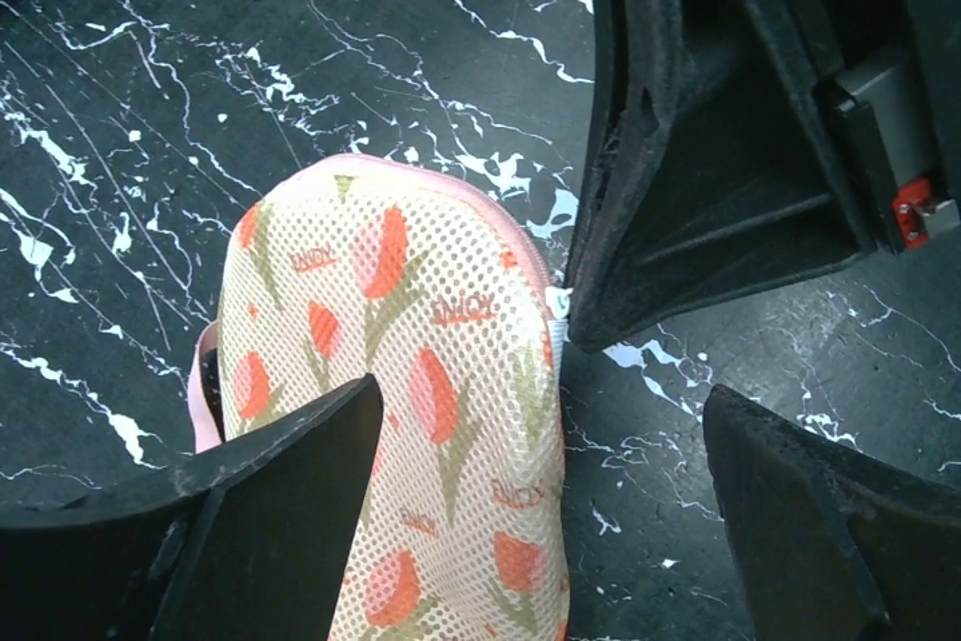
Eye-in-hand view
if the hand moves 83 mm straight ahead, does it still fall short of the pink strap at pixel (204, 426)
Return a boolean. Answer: False
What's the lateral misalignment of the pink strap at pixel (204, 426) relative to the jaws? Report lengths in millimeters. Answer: 143 mm left.
